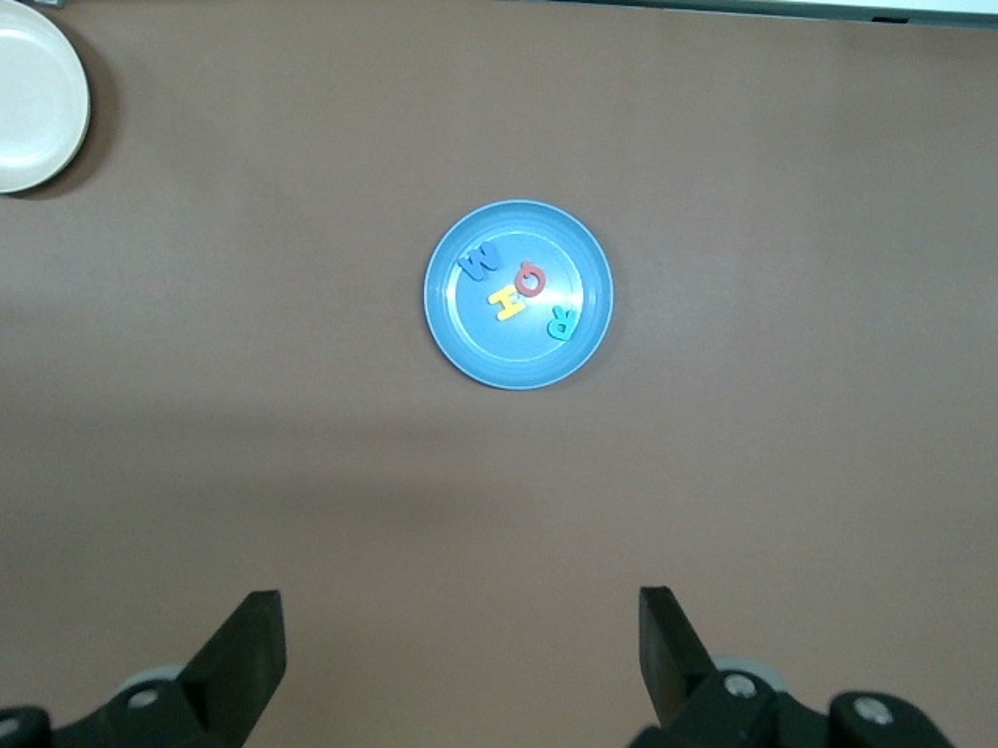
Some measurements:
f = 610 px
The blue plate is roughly 0.20 meters across.
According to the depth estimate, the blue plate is 0.65 meters from the camera.
